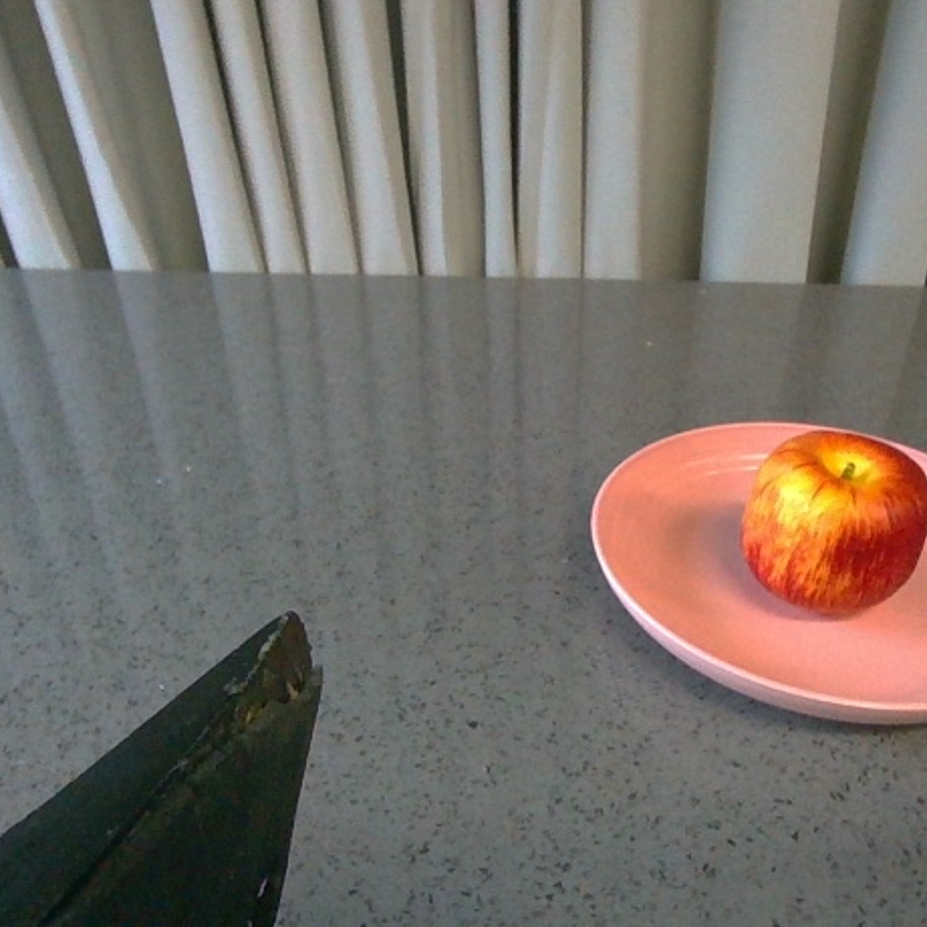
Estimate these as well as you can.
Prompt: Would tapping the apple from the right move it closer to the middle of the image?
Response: Yes

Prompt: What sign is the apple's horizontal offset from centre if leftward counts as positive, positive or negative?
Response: Negative

